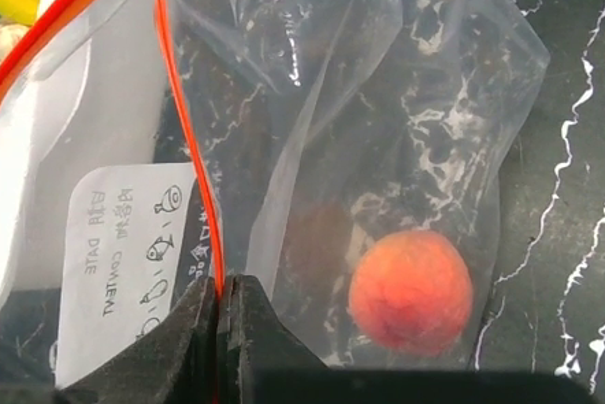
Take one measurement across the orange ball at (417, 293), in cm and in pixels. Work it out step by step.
Real size ≈ 7.1 cm
Opposite edges: (348, 293), (472, 293)
Size in the image = 472 - 348 = 124 px
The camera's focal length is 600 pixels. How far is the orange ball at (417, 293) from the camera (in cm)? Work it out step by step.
Distance from the camera = focal length · real size / size in the image = 600 · 7.1 / 124 = 34.4 cm
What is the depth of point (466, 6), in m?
0.354
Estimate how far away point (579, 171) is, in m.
0.322
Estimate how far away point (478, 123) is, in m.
0.345
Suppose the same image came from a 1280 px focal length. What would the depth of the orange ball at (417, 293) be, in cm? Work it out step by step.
Distance from the camera = focal length · real size / size in the image = 1280 · 7.1 / 124 = 73.3 cm
